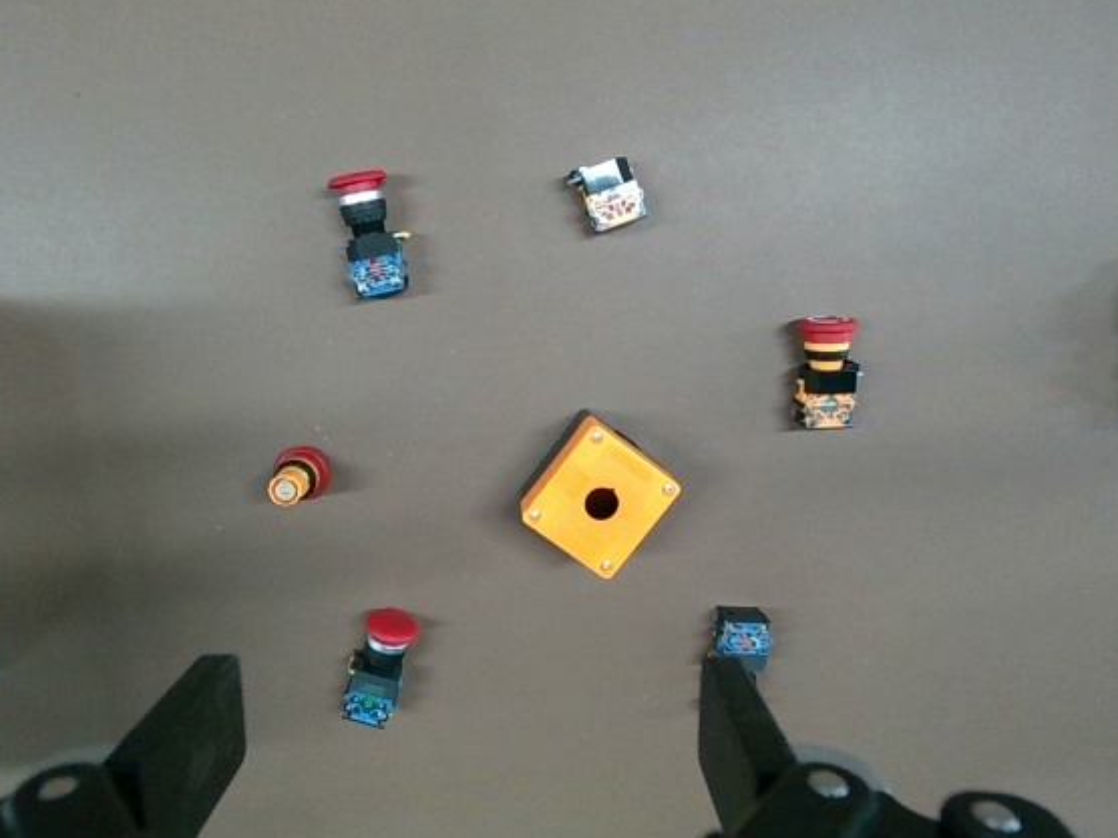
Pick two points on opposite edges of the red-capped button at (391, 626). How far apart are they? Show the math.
True size ≈ 3.7 cm
Edge pixels: (366, 626), (419, 626)
Apparent size = 419 - 366 = 53 px
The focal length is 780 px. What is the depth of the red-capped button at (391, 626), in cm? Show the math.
Depth = focal length · true size / apparent size = 780 · 3.7 / 53 = 54.5 cm
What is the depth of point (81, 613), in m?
0.554
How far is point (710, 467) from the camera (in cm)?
55.3
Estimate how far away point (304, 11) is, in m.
0.486
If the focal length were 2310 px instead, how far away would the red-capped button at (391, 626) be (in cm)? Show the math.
Depth = focal length · true size / apparent size = 2310 · 3.7 / 53 = 161.3 cm
